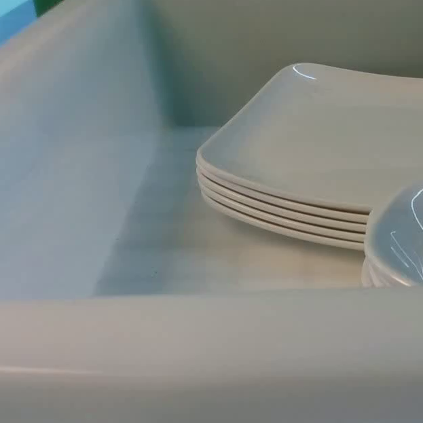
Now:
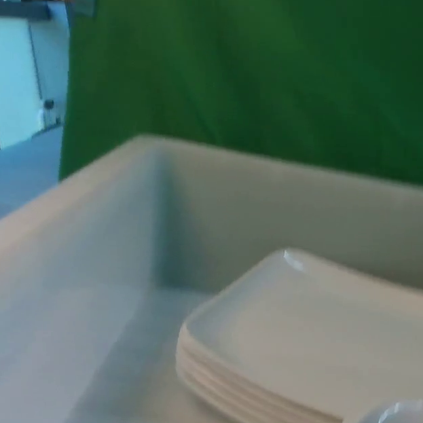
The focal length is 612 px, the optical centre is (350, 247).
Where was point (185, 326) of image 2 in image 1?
[200, 156]
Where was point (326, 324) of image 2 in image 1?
[350, 129]
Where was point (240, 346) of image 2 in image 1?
[262, 163]
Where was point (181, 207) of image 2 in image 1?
[174, 36]
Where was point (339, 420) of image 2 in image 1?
[370, 209]
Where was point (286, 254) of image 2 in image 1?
[295, 70]
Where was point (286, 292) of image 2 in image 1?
[301, 105]
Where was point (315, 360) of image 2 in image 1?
[343, 165]
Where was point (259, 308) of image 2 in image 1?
[276, 124]
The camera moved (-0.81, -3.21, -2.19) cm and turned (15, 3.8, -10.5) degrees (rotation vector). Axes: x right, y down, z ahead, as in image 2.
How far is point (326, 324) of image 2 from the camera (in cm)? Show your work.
In image 1: (350, 129)
Lens distortion: small
Without the rotation = (350, 129) rotated by (-15, -3.8, 10.5) degrees = (316, 288)
Shift in y = 288 - 324 = -36 px
Pixels from centre = 288 - 247 = 41 px
Depth = (focal length · move down - pixels from centre · move ahead) / shift = (612 · (-3.21) - 41 · (-2.19)) / (-36) = (-1964.52 - (-89.79)) / (-36) = -1874.73 / (-36) = 52.1 cm
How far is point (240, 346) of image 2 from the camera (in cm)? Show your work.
In image 1: (262, 163)
Lens distortion: small
Without the rotation = (262, 163) rotated by (-15, -3.8, 10.5) degrees = (223, 305)
Shift in y = 305 - 346 = -41 px
Pixels from centre = 305 - 247 = 58 px
Depth = (focal length · move down - pixels from centre · move ahead) / shift = (612 · (-3.21) - 58 · (-2.19)) / (-41) = (-1964.52 - (-127.02)) / (-41) = -1837.5 / (-41) = 44.8 cm
